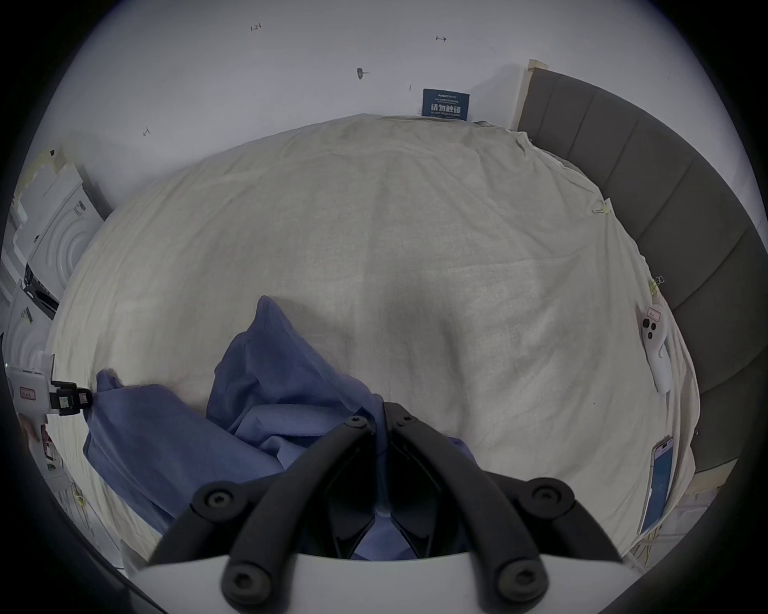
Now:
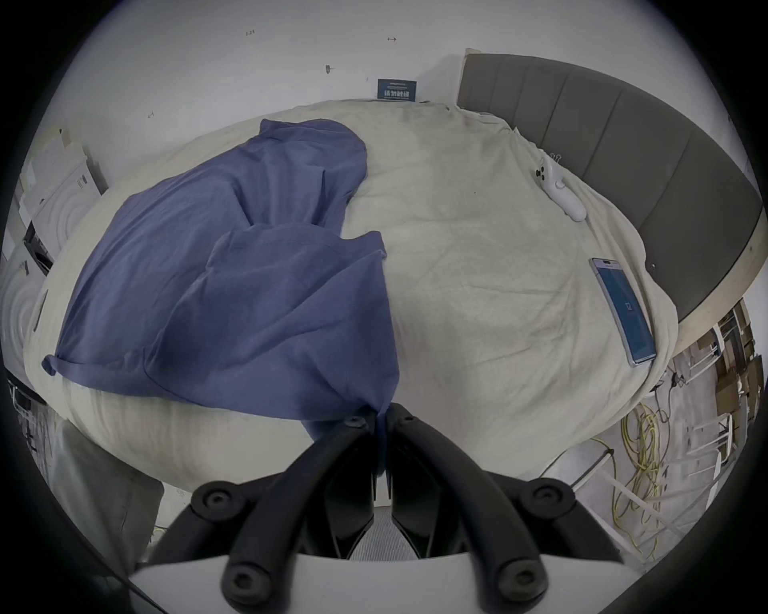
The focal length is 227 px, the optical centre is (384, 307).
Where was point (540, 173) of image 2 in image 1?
[649, 325]
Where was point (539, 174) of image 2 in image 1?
[647, 327]
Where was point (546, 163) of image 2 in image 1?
[660, 322]
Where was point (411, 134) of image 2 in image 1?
[518, 243]
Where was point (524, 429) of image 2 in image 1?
out of view
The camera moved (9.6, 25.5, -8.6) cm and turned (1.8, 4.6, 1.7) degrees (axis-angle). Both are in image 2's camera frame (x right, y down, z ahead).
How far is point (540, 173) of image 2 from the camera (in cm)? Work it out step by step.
In image 1: (649, 325)
Lens distortion: too large to triangulate
Depth ≈ 28.9 cm
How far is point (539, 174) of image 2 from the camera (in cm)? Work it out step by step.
In image 1: (647, 327)
Lens distortion: too large to triangulate
Depth ≈ 29.2 cm
